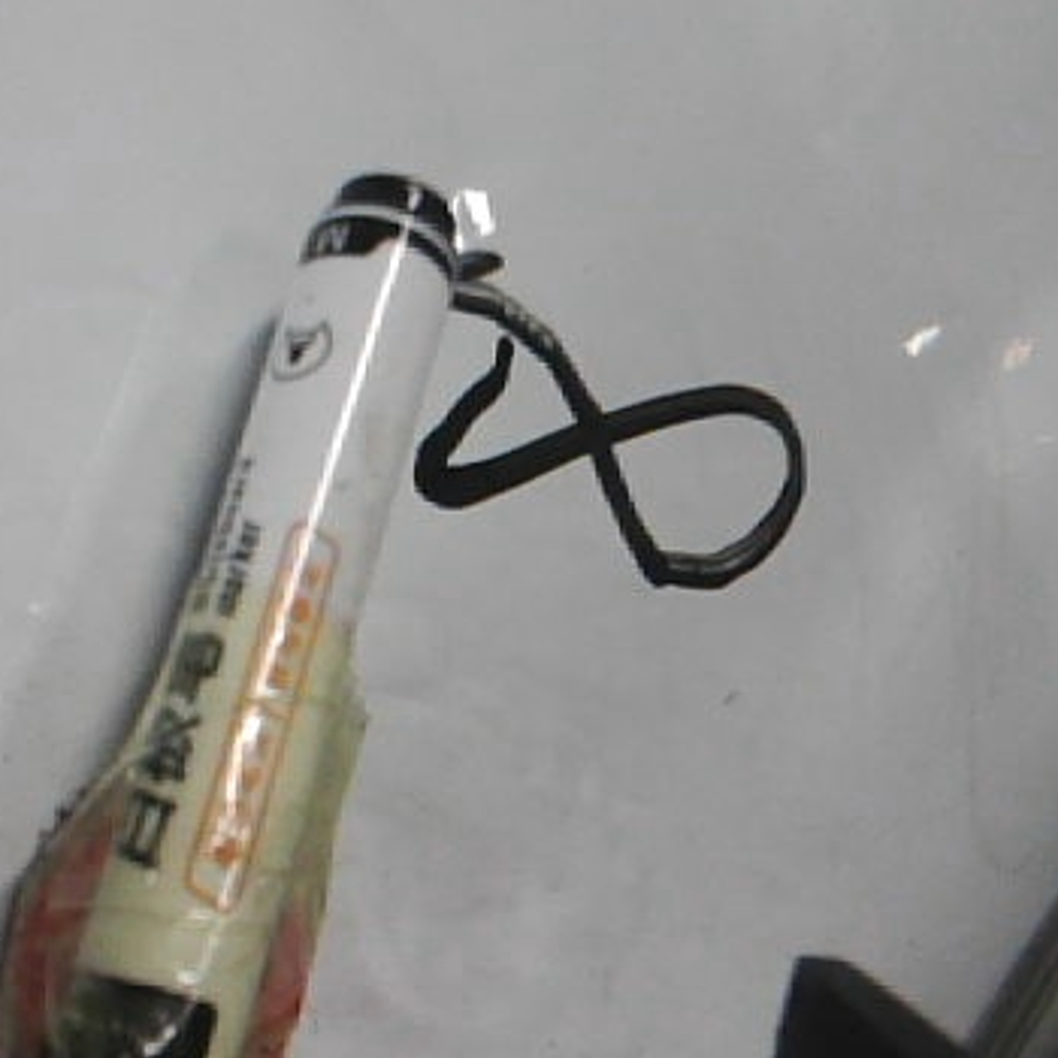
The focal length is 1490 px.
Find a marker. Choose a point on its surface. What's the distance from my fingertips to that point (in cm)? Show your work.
Where the fingertips would meet: pixel (314, 1057), depth ≈ 11.6 cm
Marker: pixel (219, 787), depth ≈ 12.5 cm
Forward = object depth - fingertip depth = 12.5 - 11.6 = 0.9 cm
Right of the fingertips ≈ -0.8 cm
Down from the fingertips ≈ -2.0 cm
Total distance = √(forward² + right² + down²) = √(0.9² + (-0.8)² + (-2.0)²) = 2.3 cm
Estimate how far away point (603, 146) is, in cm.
19.3
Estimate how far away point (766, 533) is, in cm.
21.0
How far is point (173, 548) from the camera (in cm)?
15.2
